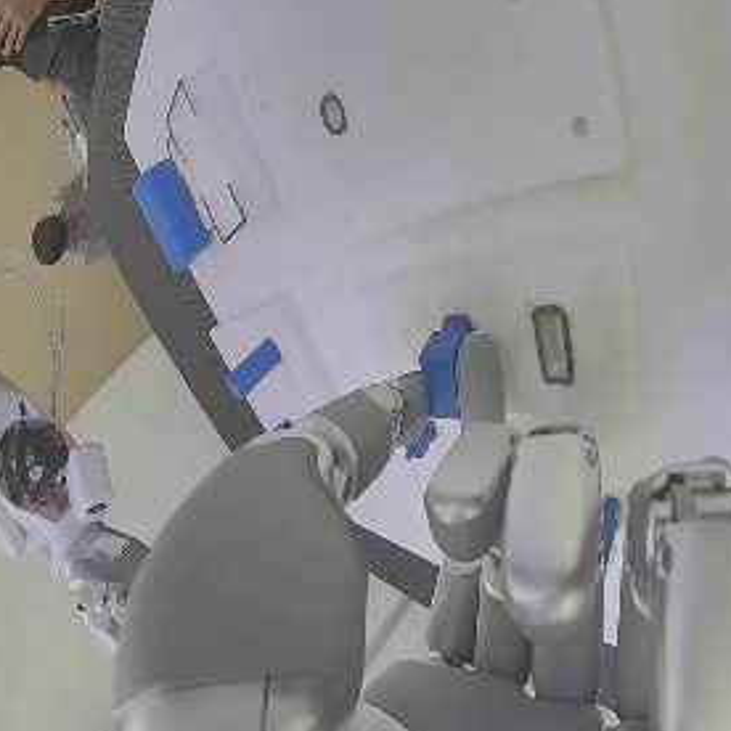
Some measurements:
Seen from the camera, which is farther off, the surface at <136, 268> or the surface at <425, 332>?
1. the surface at <136, 268>
2. the surface at <425, 332>
=> 1
Depth-wise, how much farther is the surface at <287, 406> than the surface at <666, 109>?
1. 11.4 centimetres
2. 24.0 centimetres
=> 2
what's the real distance the surface at <666, 109> to the surface at <136, 268>
1. 106.6 centimetres
2. 61.3 centimetres
=> 2
What's the distance to the surface at <337, 276> from the camera position?
1. 29.9 centimetres
2. 18.7 centimetres
3. 47.7 centimetres
=> 2
The surface at <340, 324> is how far from the camera?
1. 20.7 centimetres
2. 31.9 centimetres
=> 1
So how far away from us is the surface at <266, 197> in this picture?
1. 27.7 centimetres
2. 18.5 centimetres
=> 2
